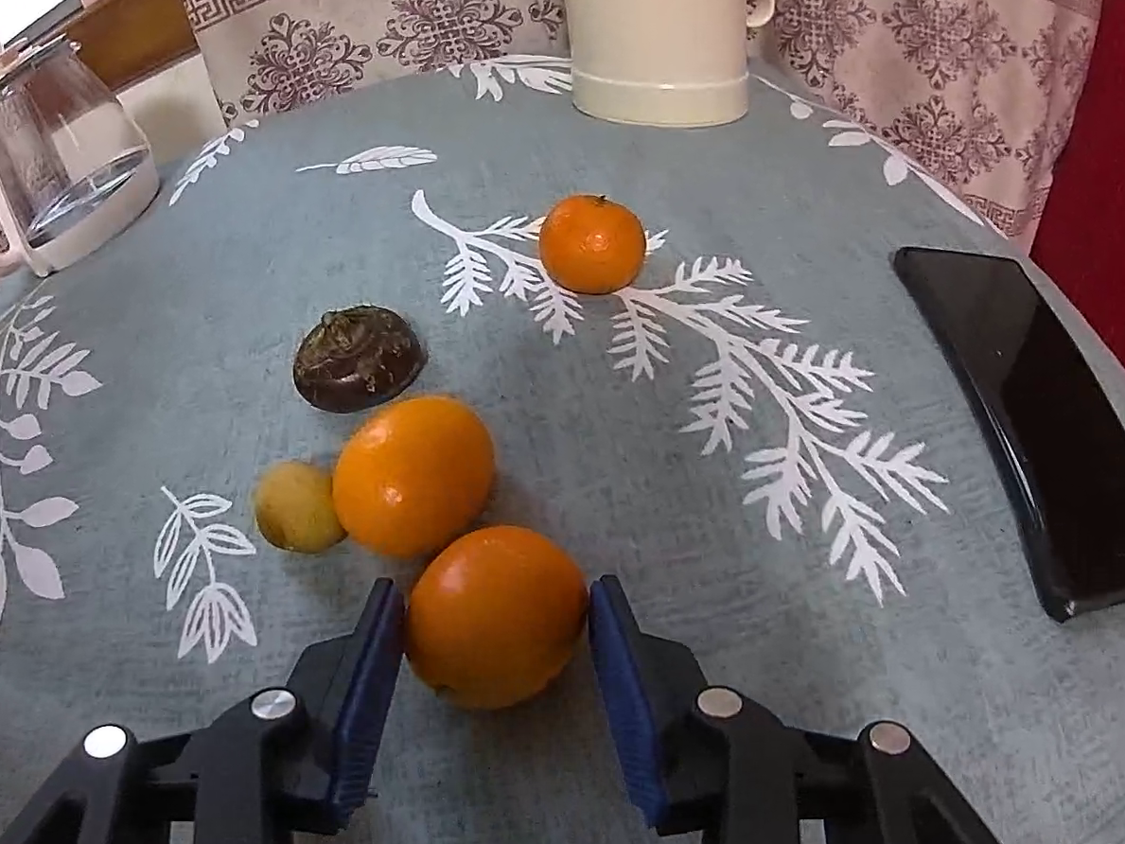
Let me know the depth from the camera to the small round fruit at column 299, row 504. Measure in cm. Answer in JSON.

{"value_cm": 14.8}

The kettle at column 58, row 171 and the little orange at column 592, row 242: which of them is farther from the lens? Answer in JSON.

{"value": "kettle"}

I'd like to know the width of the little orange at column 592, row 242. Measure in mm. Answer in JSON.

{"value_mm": 40}

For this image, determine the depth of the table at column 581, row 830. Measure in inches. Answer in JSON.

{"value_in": 4.0}

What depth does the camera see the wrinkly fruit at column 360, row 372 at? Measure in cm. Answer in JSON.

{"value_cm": 18.2}

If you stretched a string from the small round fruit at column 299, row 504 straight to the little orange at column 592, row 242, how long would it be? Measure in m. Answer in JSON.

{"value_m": 0.132}

